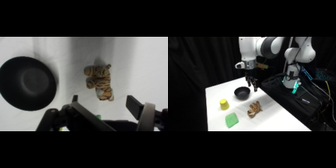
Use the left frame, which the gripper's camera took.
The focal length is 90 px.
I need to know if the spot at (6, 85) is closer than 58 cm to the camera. Yes.
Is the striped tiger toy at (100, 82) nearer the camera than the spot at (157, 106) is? Yes.
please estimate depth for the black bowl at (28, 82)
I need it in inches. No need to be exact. 13 in.
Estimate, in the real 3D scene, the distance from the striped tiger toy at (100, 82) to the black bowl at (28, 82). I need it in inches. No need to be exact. 10 in.
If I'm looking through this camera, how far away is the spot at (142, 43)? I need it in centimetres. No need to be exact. 33 cm.
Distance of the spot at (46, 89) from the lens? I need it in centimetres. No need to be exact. 34 cm.
